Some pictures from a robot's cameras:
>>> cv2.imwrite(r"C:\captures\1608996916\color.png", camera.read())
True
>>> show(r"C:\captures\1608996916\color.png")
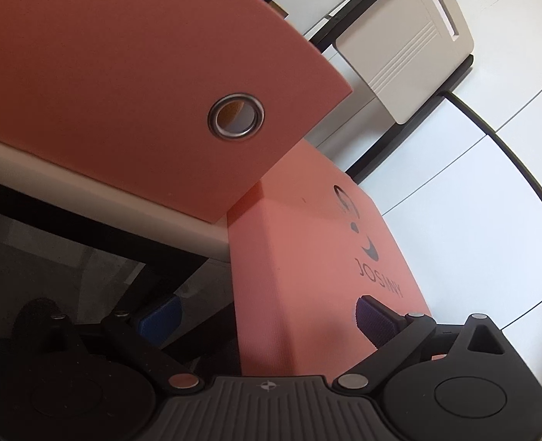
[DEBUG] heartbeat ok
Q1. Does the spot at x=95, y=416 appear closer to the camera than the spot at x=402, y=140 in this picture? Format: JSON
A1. {"result": true}

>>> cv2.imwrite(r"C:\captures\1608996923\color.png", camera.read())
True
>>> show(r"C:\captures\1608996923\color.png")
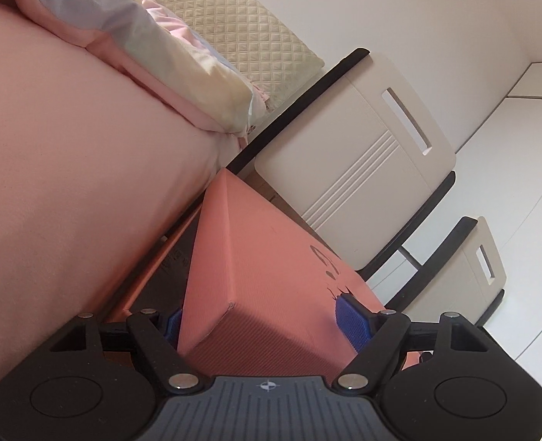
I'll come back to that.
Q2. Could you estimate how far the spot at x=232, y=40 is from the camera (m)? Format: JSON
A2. {"result_m": 1.036}

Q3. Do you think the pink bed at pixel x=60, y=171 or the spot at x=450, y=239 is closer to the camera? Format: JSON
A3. {"result": "pink bed at pixel x=60, y=171"}

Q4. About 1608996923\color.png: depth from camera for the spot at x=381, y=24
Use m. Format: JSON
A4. {"result_m": 1.118}

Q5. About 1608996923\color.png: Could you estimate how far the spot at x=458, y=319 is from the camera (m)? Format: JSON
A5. {"result_m": 0.084}

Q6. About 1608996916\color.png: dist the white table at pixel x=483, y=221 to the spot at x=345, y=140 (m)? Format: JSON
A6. {"result_m": 0.465}

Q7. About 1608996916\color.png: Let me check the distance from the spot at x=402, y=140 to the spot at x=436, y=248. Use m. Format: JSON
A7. {"result_m": 0.283}

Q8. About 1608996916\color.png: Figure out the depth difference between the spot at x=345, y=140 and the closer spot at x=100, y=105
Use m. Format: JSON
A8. {"result_m": 0.703}

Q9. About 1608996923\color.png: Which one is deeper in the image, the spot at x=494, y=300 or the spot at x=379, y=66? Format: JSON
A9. {"result": "spot at x=494, y=300"}

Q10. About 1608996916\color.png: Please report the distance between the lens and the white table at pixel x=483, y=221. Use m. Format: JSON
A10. {"result_m": 0.454}

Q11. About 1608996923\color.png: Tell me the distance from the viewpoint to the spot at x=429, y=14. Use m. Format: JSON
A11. {"result_m": 1.091}

